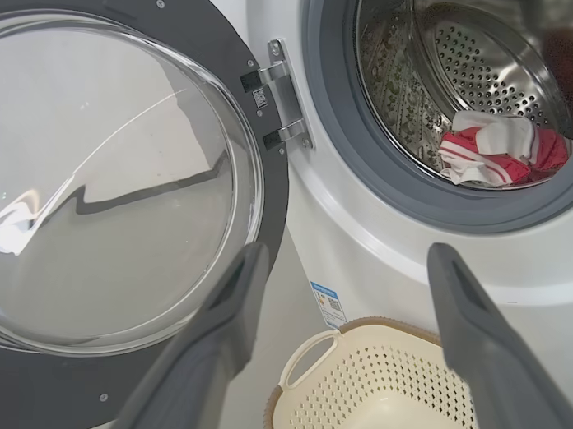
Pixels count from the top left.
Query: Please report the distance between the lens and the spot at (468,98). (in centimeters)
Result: About 57.5 centimeters.
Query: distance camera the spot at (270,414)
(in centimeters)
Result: About 47.9 centimeters.
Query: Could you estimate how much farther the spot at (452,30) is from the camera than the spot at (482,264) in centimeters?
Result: About 15.6 centimeters.
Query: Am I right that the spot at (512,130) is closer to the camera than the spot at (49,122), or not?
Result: No.
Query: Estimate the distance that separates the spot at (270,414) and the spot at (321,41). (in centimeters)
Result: About 42.2 centimeters.
